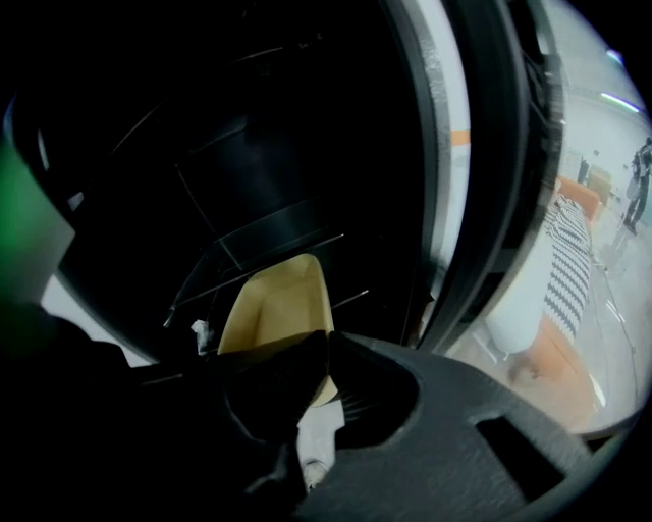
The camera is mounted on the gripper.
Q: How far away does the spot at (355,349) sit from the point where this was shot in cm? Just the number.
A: 7.7
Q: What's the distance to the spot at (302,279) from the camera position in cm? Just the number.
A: 20.7
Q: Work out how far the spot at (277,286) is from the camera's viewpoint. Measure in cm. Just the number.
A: 20.7
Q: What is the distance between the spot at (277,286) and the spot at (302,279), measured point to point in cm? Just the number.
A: 3.6
